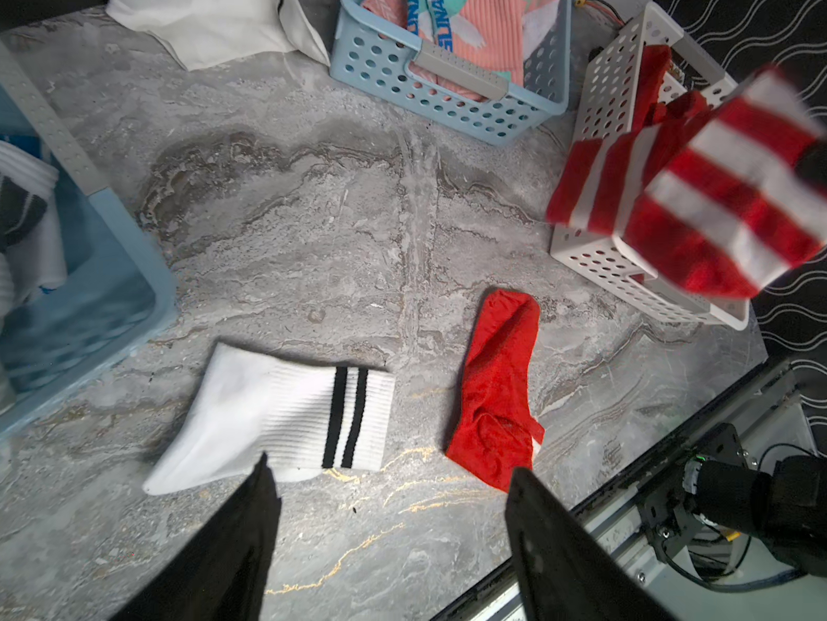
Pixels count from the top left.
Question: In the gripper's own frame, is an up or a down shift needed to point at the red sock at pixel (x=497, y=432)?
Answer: In the tool frame, the vertical direction toward the red sock at pixel (x=497, y=432) is down.

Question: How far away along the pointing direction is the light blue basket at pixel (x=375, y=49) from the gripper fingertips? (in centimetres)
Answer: Approx. 26.6 centimetres.

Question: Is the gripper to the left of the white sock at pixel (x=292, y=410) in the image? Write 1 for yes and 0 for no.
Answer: 0

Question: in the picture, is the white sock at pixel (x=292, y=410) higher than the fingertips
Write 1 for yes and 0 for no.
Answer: 1.

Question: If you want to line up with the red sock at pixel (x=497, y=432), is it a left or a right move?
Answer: Right, judging by the image.

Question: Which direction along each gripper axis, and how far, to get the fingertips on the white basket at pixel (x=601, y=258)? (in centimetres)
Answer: Measured from the fingertips in the tool frame, the white basket at pixel (x=601, y=258) lies 20.6 centimetres right, 4.1 centimetres down and 26.2 centimetres forward.

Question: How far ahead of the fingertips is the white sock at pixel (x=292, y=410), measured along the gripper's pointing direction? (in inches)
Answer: 5.2 inches or so.

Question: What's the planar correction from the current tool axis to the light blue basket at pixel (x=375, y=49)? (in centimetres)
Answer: To center the light blue basket at pixel (x=375, y=49) on the tool axis, the gripper moves 1.5 centimetres left and 12.3 centimetres up.

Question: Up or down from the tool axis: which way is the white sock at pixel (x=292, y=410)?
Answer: In the gripper's own frame, pointing straight at the white sock at pixel (x=292, y=410) requires the gripper to move down.

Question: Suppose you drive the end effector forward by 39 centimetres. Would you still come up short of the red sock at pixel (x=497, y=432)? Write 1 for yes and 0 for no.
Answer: 0

